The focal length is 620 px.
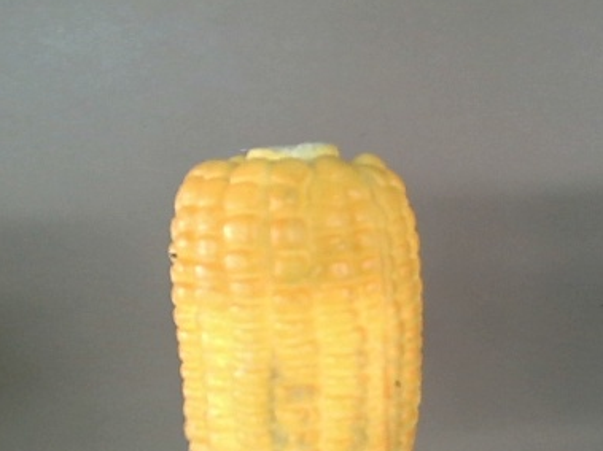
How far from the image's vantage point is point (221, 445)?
115mm

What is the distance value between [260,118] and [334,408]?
0.328 meters

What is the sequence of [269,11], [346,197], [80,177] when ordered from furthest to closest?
[80,177] → [269,11] → [346,197]

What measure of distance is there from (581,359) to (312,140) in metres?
0.252

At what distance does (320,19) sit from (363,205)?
0.319 m

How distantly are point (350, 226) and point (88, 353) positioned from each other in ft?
1.323

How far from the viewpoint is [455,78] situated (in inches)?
15.87

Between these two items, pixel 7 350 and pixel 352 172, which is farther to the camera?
pixel 7 350

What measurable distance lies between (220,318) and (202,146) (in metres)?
0.329

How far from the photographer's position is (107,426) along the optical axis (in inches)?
18.73

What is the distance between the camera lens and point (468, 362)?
43.9cm

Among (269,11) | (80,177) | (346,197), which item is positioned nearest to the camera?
(346,197)

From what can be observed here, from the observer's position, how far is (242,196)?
4.42 inches

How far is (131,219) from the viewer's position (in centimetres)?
44.2

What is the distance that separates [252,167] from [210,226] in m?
0.014

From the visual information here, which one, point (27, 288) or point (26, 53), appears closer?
point (26, 53)

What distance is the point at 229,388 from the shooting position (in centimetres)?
11.2

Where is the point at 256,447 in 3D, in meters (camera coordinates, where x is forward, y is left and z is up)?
(0.112, 0.008, -0.041)

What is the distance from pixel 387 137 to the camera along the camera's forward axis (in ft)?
1.360

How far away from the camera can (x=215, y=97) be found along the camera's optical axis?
421 millimetres

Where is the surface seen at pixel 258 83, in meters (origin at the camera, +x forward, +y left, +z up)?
(0.417, 0.027, 0.093)

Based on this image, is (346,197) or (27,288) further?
(27,288)

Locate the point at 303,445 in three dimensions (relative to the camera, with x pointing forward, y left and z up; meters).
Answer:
(0.111, 0.000, -0.041)
